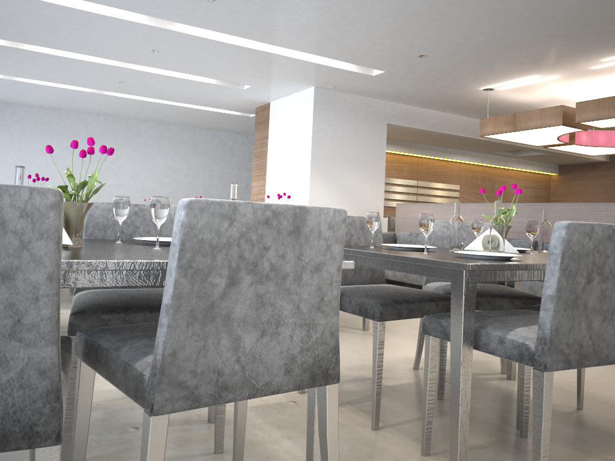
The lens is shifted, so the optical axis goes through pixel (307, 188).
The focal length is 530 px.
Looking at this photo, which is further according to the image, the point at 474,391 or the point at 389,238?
the point at 389,238

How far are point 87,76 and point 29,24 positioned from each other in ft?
6.38

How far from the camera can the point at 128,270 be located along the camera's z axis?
104cm

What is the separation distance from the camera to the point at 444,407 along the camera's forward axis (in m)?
2.15

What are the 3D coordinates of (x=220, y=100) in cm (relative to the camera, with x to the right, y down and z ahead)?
(-135, -136, 819)

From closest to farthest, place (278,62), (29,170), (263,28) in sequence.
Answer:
(263,28) < (278,62) < (29,170)

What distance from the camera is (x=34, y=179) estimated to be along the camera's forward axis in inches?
114

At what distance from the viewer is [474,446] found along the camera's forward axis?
70.2 inches

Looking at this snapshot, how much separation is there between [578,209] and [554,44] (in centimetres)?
157

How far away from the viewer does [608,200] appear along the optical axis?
10490mm

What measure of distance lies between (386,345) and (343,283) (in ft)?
3.50

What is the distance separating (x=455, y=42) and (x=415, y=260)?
13.1 feet

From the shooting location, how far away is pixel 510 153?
10333 millimetres

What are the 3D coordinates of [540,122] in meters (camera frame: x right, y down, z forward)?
(2.64, -0.75, 6.01)

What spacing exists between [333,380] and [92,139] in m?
0.81

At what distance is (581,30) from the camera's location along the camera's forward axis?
4651 mm

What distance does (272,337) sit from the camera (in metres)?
1.05

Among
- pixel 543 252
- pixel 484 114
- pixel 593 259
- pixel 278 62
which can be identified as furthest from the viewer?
pixel 484 114

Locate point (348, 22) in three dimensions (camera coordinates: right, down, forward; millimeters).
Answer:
(366, -1479, 4721)

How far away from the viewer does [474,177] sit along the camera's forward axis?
1040cm

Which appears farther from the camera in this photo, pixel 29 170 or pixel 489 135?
pixel 29 170

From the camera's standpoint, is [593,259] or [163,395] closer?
[163,395]

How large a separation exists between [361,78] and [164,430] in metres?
5.97
